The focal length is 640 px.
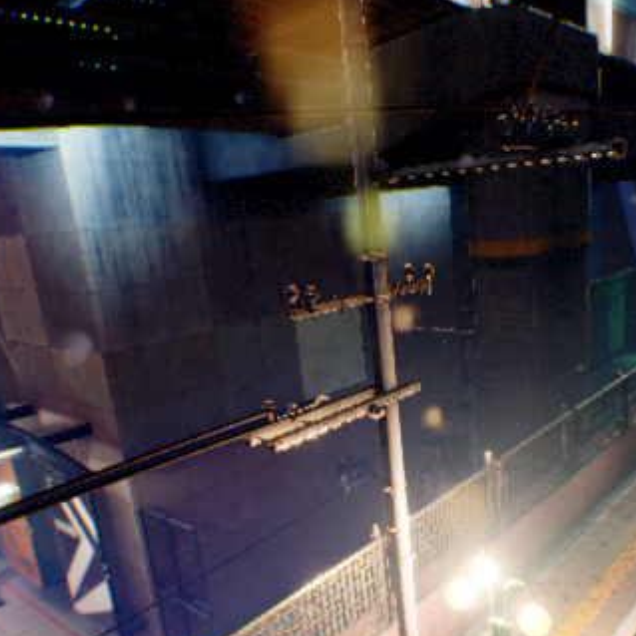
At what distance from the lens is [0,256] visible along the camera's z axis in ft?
66.2

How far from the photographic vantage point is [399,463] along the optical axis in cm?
620

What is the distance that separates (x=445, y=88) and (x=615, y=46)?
719 cm

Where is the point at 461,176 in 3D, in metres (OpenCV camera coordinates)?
(3.28, -3.11, 14.23)

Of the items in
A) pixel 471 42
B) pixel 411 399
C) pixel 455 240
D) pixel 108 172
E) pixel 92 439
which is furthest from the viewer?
pixel 455 240

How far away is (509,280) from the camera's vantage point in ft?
42.2

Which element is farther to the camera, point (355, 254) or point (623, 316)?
point (623, 316)

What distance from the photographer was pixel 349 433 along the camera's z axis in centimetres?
2286

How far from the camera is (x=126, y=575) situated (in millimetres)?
18754

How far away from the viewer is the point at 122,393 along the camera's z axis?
676 inches

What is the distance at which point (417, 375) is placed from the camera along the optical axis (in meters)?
25.4

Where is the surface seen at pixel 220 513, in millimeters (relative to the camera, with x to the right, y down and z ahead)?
(-2778, 5876, 19219)

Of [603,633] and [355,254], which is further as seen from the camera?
[355,254]

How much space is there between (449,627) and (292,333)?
13496 mm

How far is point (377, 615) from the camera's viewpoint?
7.60 metres

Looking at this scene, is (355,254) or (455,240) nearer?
(355,254)

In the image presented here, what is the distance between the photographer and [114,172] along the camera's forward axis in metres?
17.0

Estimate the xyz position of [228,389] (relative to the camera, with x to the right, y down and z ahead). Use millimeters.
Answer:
(-2492, 2195, 19322)

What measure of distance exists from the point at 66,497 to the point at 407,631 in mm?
4112

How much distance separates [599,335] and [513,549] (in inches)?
1491

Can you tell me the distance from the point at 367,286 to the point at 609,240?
56312 millimetres

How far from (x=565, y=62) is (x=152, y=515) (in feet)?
47.7

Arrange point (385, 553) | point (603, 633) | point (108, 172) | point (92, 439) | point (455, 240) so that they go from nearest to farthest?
point (385, 553) → point (603, 633) → point (108, 172) → point (92, 439) → point (455, 240)
